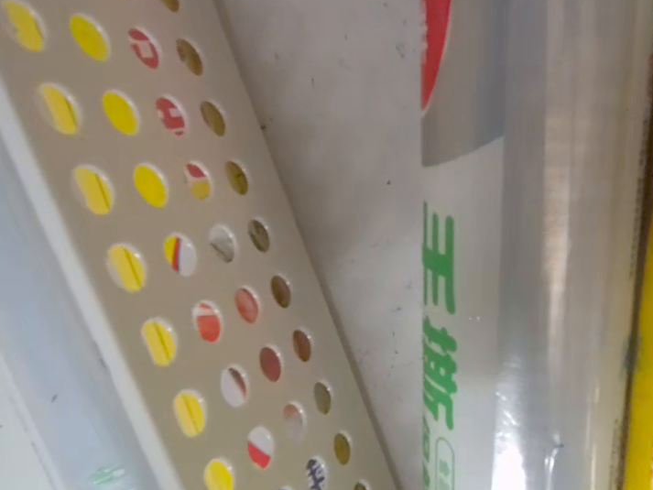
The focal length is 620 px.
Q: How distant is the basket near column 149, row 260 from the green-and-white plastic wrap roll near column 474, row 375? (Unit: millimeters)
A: around 74 millimeters
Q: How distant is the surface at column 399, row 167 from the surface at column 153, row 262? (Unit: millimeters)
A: around 69 millimeters
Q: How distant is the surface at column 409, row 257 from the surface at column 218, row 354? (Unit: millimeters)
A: around 59 millimeters
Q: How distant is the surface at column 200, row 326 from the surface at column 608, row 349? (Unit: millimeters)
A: around 92 millimeters
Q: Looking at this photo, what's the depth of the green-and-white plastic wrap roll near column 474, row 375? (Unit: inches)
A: around 4.9 inches
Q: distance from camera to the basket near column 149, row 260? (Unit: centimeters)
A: around 14.4 centimeters
